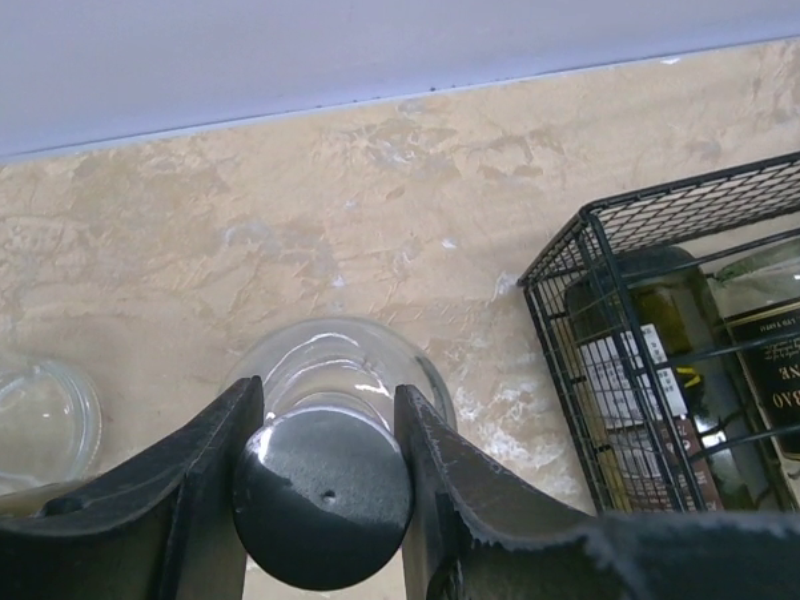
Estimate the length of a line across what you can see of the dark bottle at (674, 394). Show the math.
True span: about 7.8 cm
Edge pixels: (590, 426), (738, 370)
Apparent span = sqrt((738 - 590)^2 + (426 - 370)^2) = 158 px
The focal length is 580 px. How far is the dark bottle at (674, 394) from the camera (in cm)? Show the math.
Depth = focal length * true span / apparent span = 580 * 7.8 / 158 = 28.6 cm
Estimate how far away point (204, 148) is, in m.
0.404
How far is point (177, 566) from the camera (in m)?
0.074
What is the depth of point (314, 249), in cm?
38.4
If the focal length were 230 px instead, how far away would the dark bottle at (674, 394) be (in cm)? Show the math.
Depth = focal length * true span / apparent span = 230 * 7.8 / 158 = 11.4 cm
